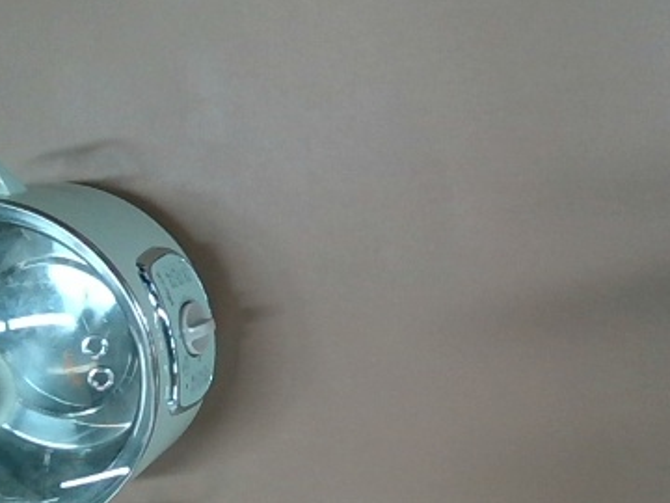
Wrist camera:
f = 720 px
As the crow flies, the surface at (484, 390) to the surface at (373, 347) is 10 cm.
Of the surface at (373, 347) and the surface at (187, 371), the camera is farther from the surface at (373, 347).
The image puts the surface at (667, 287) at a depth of 56 cm.
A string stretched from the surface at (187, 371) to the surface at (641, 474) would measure 38 cm.
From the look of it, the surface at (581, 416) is 59 cm from the camera.
